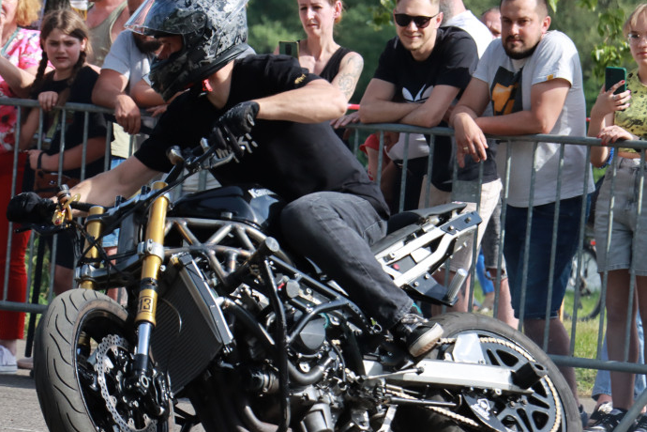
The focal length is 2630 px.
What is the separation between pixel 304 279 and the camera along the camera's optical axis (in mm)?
9487

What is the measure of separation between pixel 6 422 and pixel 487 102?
340 centimetres

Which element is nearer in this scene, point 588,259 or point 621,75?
point 621,75

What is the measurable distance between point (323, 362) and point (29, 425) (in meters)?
3.11

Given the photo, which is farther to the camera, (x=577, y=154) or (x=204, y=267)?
(x=577, y=154)

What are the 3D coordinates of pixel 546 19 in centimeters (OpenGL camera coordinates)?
(118, 104, -1398)

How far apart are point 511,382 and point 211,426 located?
1.43 m

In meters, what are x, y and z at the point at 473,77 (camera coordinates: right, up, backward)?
(0.80, 0.74, -14.13)

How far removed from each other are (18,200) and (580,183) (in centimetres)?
519

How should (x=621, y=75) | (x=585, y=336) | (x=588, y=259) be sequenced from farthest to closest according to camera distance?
(x=588, y=259) → (x=585, y=336) → (x=621, y=75)

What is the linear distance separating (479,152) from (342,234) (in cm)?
428

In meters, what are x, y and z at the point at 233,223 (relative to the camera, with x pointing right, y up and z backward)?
(-0.31, -0.03, -9.22)

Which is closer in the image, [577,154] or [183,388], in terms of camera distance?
[183,388]

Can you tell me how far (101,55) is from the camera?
1631 cm

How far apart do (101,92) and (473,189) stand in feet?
7.50

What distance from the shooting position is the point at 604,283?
14.2m

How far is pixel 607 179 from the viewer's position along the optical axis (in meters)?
14.1

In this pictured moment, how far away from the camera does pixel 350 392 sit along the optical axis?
31.3 ft

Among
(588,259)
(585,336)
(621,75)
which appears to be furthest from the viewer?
(588,259)

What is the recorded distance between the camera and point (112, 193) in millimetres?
10330

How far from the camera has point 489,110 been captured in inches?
570

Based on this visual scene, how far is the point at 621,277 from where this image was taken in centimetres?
1404

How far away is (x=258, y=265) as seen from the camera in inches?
361
